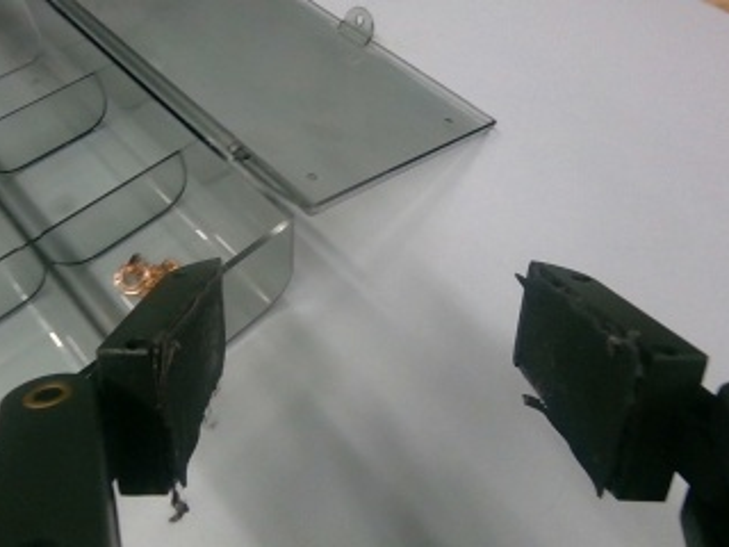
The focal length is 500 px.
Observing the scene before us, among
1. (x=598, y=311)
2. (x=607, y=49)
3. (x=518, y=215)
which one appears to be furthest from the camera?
(x=607, y=49)

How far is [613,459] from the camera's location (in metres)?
0.074

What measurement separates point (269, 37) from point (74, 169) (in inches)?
4.80

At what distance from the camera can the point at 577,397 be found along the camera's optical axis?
0.083 metres

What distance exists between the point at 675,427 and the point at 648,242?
16.2 centimetres

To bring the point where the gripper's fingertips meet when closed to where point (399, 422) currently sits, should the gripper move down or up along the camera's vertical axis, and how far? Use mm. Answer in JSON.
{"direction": "down", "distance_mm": 42}

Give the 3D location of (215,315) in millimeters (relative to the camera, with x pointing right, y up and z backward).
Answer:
(-27, -8, -88)

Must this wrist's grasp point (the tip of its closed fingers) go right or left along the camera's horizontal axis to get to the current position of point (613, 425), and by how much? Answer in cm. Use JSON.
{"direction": "right", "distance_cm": 3.6}

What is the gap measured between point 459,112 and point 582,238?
81mm

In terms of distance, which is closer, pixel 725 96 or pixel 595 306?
pixel 595 306

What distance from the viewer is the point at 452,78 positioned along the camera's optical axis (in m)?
0.251

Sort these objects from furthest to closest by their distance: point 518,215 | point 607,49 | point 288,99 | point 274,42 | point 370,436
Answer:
point 607,49
point 274,42
point 288,99
point 518,215
point 370,436

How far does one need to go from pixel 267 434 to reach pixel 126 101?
6.05 inches

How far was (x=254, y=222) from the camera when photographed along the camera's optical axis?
19.4cm

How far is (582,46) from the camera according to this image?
27.6 centimetres

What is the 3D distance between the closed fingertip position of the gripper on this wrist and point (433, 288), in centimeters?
8.1

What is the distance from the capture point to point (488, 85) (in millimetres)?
252

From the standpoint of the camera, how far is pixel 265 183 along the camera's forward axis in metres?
0.205

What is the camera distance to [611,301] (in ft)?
0.274

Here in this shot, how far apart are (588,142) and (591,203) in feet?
0.123

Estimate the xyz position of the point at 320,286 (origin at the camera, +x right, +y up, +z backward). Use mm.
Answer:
(-17, -5, -184)

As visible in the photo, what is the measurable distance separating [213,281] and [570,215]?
0.173 m

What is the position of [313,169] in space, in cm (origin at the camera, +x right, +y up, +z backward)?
(-2.2, 4.4, -21.1)

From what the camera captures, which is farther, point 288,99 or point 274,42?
point 274,42

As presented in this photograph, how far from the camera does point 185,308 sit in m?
0.076

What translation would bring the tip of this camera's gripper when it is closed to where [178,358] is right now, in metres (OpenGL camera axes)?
(-0.027, -0.006, 0.041)

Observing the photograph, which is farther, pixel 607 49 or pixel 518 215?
pixel 607 49
